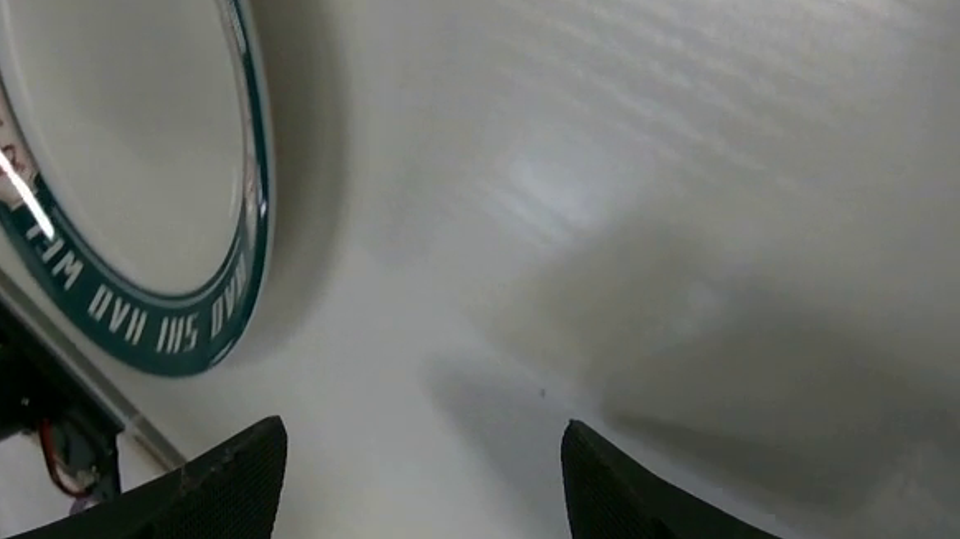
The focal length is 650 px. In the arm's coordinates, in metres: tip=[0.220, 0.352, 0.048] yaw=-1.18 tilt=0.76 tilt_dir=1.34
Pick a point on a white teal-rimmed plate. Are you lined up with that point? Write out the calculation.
White teal-rimmed plate: at (99, 83)
Going straight down, the gripper lands at: (500, 380)
Error right in the image ~ -0.166 m
Error up in the image ~ 0.069 m
Image right, in the arm's axes = (cos(yaw), sin(yaw)) = (cos(-1.18), sin(-1.18)) = (0.381, -0.925)
Image up, in the arm's axes = (-sin(yaw), cos(yaw)) = (0.925, 0.381)
Move = error right * image right + error up * image up = -0.166 * (0.381, -0.925) + 0.069 * (0.925, 0.381) = (0.001, 0.180) m
Target = tip + move = (0.220, 0.352) + (0.001, 0.180) = (0.221, 0.532) m
Length of the move = sqrt(0.001**2 + 0.180**2) = 0.180 m
Lined up (within 0.02 m)? 0.180 >= 0.02, so no
